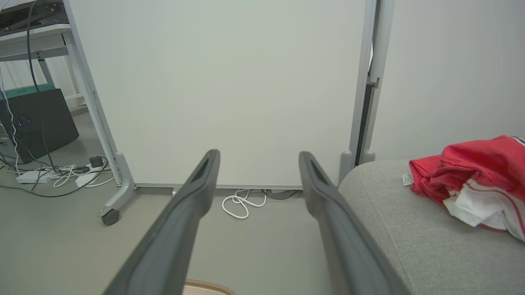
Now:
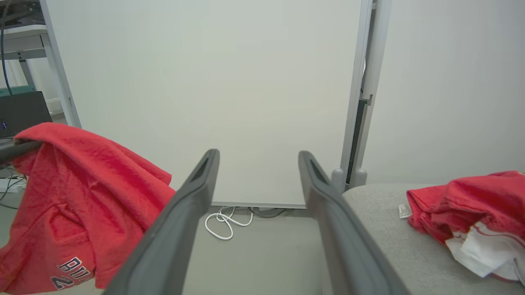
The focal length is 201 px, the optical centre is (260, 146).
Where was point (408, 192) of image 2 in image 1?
[411, 162]
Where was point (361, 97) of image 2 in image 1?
[369, 82]
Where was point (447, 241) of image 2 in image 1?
[444, 201]
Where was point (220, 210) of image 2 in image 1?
[235, 193]
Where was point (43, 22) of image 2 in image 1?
[66, 21]
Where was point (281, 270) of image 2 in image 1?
[295, 245]
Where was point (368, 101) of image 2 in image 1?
[375, 85]
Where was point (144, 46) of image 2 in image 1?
[161, 40]
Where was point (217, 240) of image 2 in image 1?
[234, 220]
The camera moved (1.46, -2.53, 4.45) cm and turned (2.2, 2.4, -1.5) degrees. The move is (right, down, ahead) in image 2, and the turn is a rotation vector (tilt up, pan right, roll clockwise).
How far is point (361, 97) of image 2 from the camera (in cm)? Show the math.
Same point in image 1: (369, 82)
Lens distortion: small
With the camera's turn undone = (369, 82) rotated by (-2.2, -2.4, 1.5) degrees = (359, 94)
Disparity in y = 94 - 97 = -3 px, too small to triangulate
Estimated depth ≈ 62.0 cm
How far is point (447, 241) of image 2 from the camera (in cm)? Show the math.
Same point in image 1: (444, 201)
Lens distortion: too large to triangulate
Estimated depth ≈ 24.9 cm
